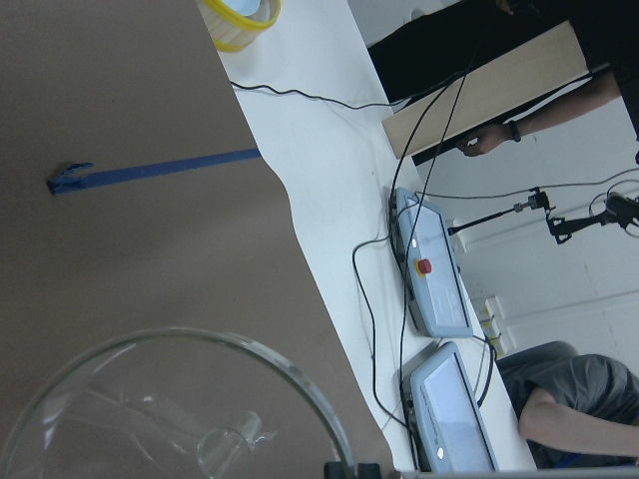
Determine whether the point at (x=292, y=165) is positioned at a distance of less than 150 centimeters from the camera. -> yes
